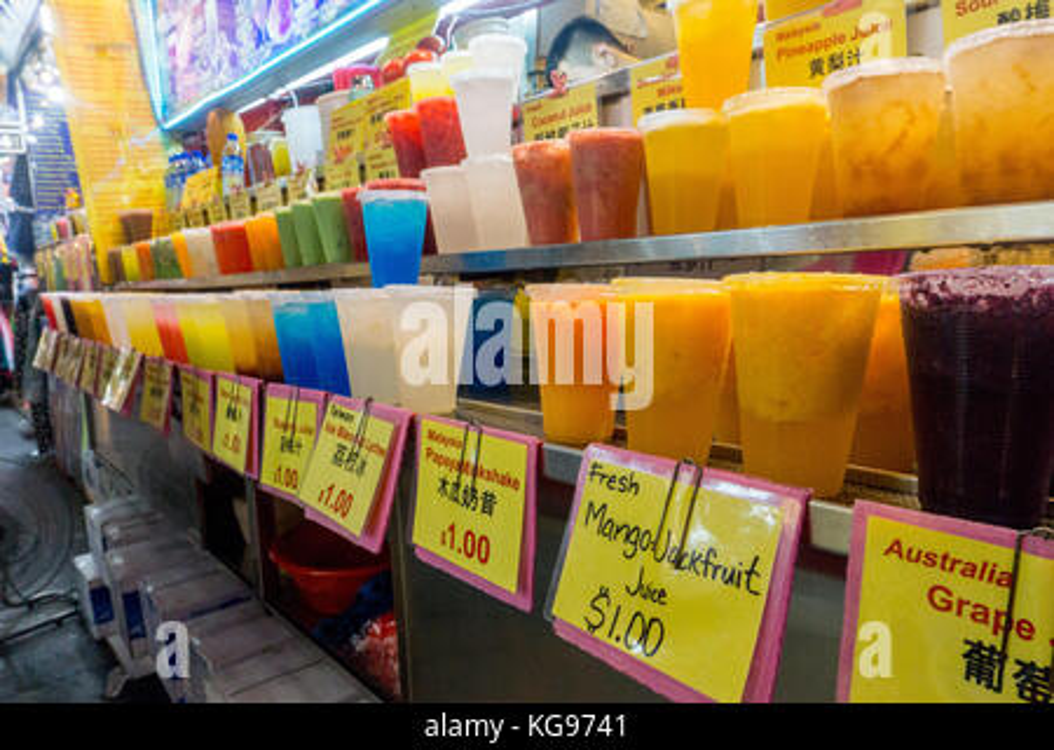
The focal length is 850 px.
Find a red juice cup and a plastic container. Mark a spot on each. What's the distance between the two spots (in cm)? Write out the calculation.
Red juice cup: at (607, 181), depth ~ 88.8 cm
Plastic container: at (886, 134), depth ~ 68.6 cm
Offset in the image plane ~ 20.5 cm
Depth offset = 88.8 - 68.6 = 20.2 cm
Straight-line distance = sqrt(offset in the image plane**2 + depth offset**2) = sqrt(20.5**2 + 20.2**2) = 28.8 cm
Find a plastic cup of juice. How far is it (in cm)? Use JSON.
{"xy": [802, 371], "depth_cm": 64.7}
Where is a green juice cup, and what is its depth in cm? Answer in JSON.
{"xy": [333, 228], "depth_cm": 132.3}
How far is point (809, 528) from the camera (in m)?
0.62
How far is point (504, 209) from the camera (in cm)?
106.2
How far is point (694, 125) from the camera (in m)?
0.81
